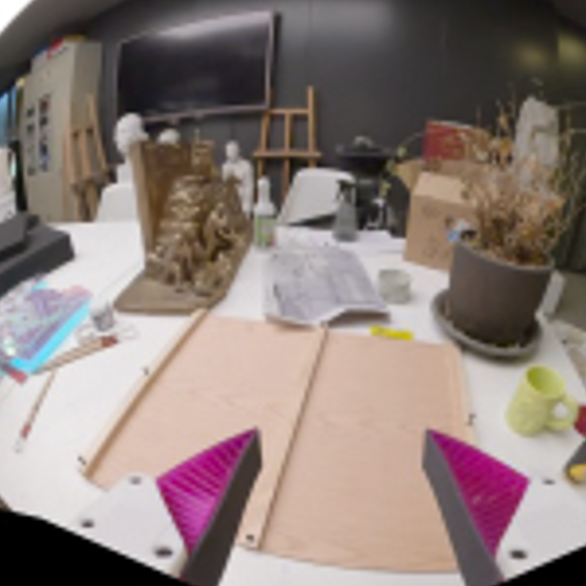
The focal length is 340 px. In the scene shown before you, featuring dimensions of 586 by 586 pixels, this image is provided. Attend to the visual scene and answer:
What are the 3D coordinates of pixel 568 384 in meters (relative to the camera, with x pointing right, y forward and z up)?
(0.554, 0.508, -0.187)

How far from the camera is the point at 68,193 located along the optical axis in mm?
2156

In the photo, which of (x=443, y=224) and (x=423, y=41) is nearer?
(x=443, y=224)

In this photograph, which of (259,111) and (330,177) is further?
(259,111)

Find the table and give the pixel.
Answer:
(48, 455)

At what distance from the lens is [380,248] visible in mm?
1095

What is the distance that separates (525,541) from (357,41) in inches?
110.91

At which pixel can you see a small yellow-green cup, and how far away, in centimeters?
[541,396], 38.6 centimeters

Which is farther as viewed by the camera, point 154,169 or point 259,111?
point 259,111

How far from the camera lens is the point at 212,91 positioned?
230.6cm

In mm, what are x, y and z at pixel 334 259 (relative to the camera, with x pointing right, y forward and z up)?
(116, 978, 96)

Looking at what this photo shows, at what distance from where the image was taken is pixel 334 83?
2226mm

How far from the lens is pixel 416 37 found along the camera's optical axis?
192.0 cm

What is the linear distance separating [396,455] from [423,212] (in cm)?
70.0

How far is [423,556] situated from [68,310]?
877mm

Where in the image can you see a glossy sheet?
[48, 330]

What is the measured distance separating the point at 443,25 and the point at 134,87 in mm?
2584

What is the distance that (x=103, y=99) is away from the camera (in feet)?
7.958

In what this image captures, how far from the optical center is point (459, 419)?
46.4 centimetres

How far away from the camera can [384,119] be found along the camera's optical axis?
229.7cm
